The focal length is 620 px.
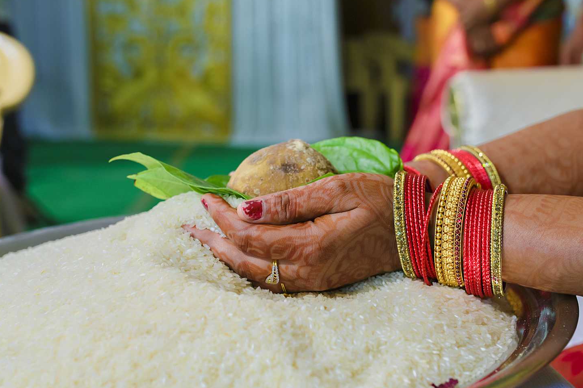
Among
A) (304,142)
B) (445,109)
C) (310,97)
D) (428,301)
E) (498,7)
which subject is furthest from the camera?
(310,97)

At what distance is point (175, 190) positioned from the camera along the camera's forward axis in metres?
0.59

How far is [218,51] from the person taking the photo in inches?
165

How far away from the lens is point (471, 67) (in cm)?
198

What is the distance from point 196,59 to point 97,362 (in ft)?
13.2

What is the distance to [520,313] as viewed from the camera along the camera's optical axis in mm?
485

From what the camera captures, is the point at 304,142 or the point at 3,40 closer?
the point at 304,142

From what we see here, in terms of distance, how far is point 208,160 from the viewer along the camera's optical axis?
3557 mm

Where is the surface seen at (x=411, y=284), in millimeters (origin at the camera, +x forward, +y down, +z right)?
(490, 73, 96)

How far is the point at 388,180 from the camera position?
517mm

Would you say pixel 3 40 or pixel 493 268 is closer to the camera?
pixel 493 268

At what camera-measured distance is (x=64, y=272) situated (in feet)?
1.57

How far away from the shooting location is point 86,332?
0.39m

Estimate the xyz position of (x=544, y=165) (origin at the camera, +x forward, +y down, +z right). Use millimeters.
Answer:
(632, -30, 262)

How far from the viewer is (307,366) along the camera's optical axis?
0.38m

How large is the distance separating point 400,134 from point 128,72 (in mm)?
1893

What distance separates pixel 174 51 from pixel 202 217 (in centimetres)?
389

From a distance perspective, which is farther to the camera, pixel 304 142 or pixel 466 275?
pixel 304 142

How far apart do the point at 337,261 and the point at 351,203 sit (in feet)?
0.16

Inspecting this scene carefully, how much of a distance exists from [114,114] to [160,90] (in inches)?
14.3

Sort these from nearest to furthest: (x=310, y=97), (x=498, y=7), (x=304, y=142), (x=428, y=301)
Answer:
(x=428, y=301) < (x=304, y=142) < (x=498, y=7) < (x=310, y=97)

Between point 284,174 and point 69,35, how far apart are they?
13.5 ft

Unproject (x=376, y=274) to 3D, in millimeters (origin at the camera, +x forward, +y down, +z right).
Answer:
(519, 69, 72)
